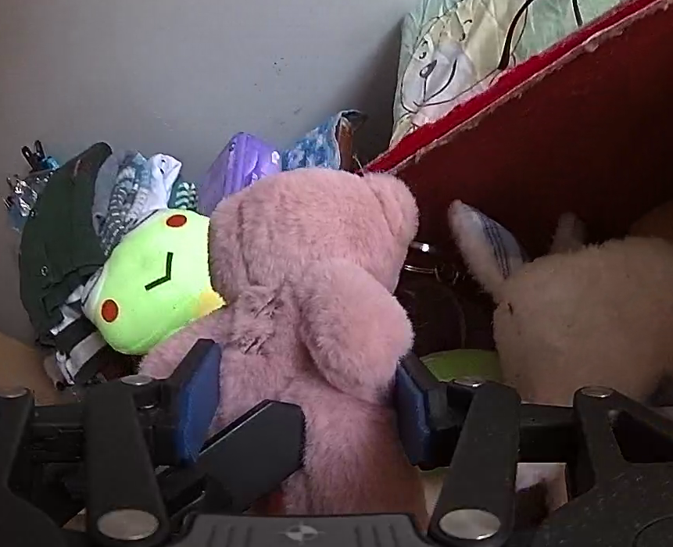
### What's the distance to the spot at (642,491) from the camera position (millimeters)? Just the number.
62

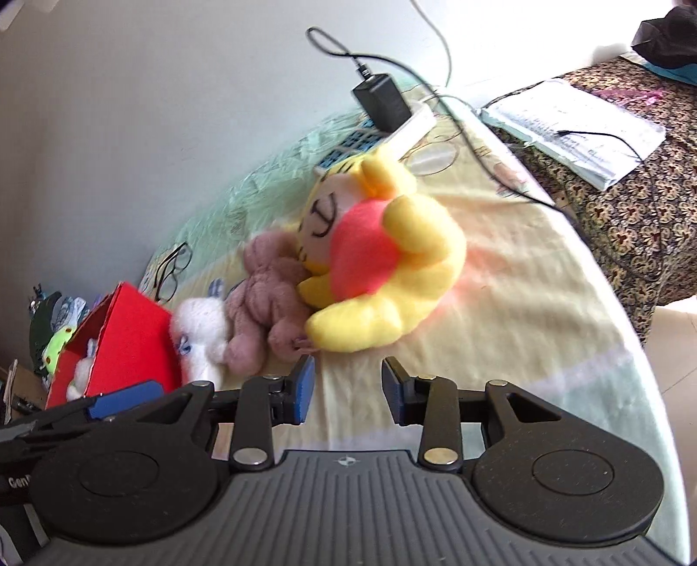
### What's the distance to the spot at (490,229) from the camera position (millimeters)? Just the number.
251

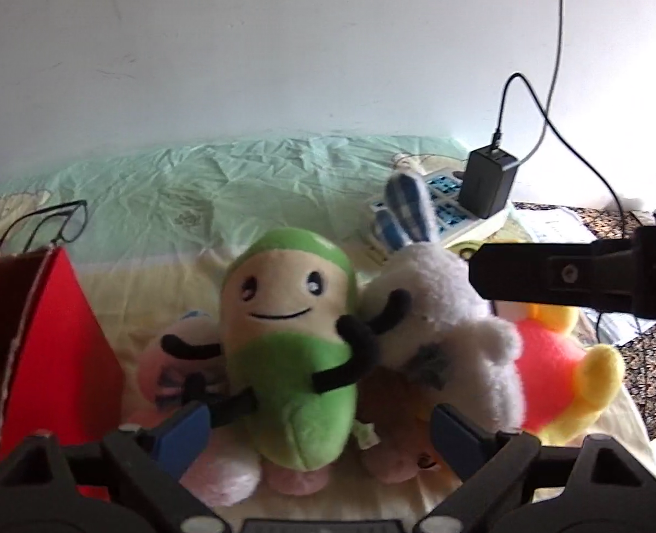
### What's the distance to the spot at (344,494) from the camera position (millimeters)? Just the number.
226

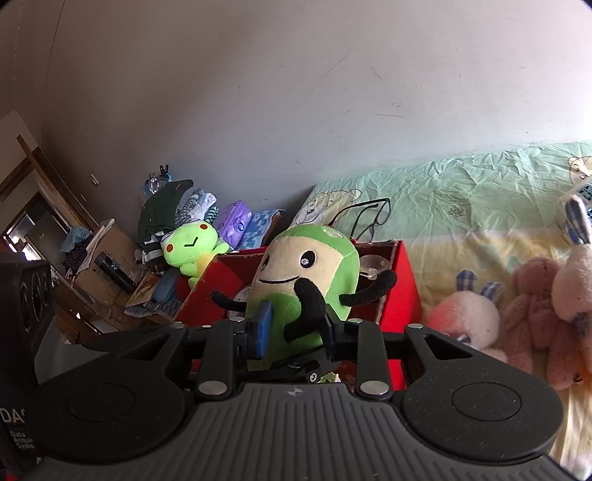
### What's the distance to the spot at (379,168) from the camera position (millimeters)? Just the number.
638

